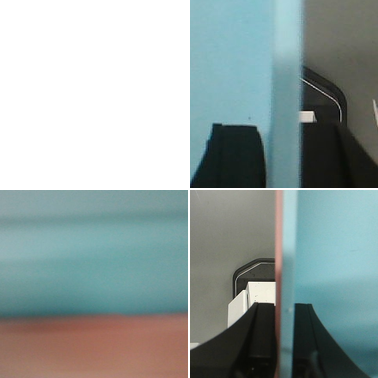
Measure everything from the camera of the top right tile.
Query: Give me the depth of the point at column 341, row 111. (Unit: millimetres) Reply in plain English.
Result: The point at column 341, row 111 has a depth from the camera of 1051 millimetres.
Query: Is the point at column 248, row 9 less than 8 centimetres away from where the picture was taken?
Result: No.
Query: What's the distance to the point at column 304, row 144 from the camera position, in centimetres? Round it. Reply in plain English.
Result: In camera coordinates, the point at column 304, row 144 has a depth of 10 centimetres.
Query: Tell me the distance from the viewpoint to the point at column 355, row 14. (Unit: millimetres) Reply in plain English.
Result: The point at column 355, row 14 is at a depth of 1000 millimetres.
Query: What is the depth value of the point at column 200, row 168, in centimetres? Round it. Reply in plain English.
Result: The point at column 200, row 168 appears at a camera distance of 10 centimetres.
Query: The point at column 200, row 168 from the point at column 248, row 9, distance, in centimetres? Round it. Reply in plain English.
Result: The straight-line distance between the point at column 200, row 168 and the point at column 248, row 9 is 10 centimetres.
